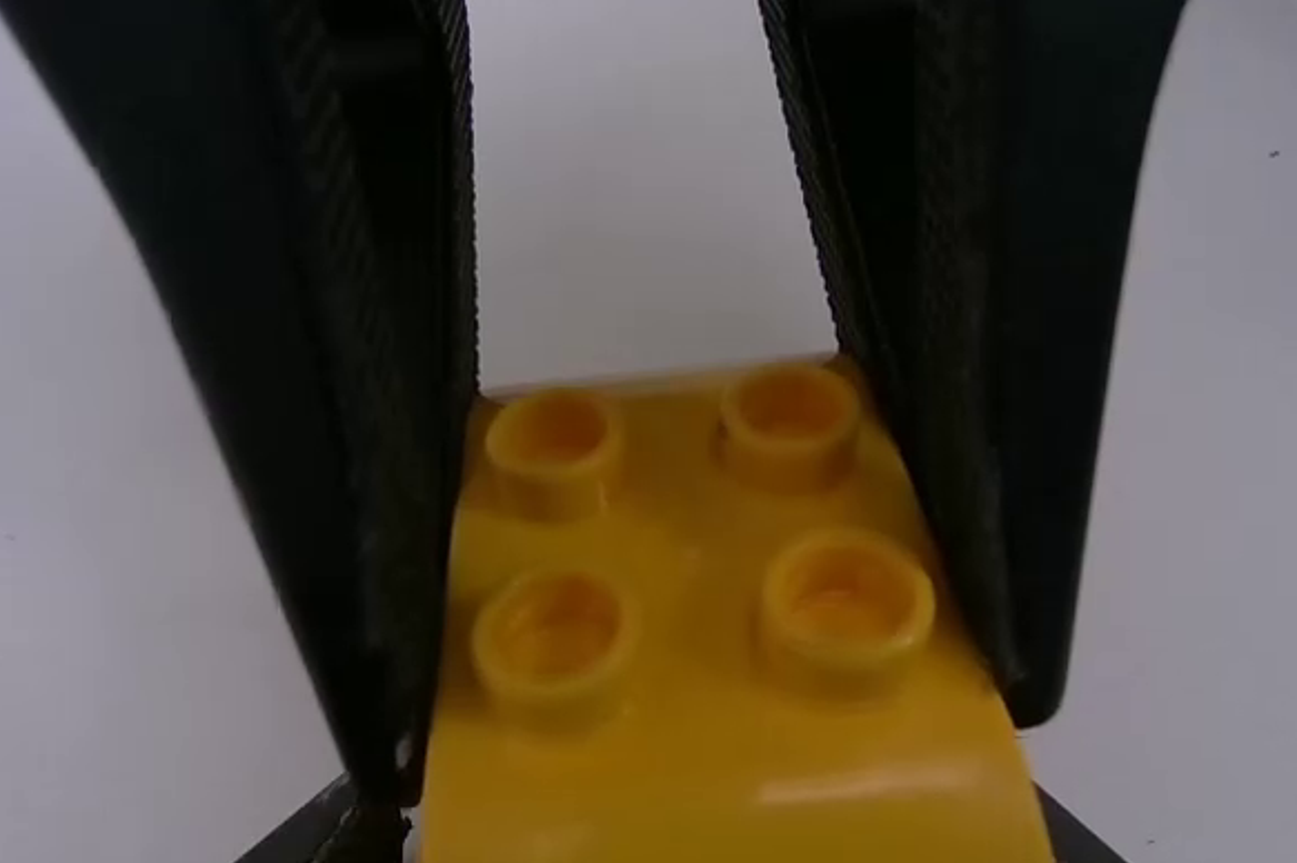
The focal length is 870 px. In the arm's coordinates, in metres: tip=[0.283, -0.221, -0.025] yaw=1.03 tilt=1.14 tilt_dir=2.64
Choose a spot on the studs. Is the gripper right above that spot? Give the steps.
Studs: at (848, 599)
Spot straight below the gripper: (657, 810)
Gap right in the picture ≈ 0.017 m
Gap up in the picture ≈ -0.003 m
Picture right, in the arm's axes = (cos(yaw), sin(yaw)) = (cos(1.03), sin(1.03)) = (0.515, 0.857)
Picture up, in the arm's axes = (-sin(yaw), cos(yaw)) = (-0.857, 0.515)
Move = gap right × picture right + gap up × picture up = 0.017 × (0.515, 0.857) + (-0.003) × (-0.857, 0.515) = (0.011, 0.013) m
Goal = tip + move = (0.283, -0.221) + (0.011, 0.013) = (0.294, -0.208) m
Length of the move = √(0.011² + 0.013²) = 0.017 m
Lined up (within 0.02 m)? 0.017 < 0.02, so yes
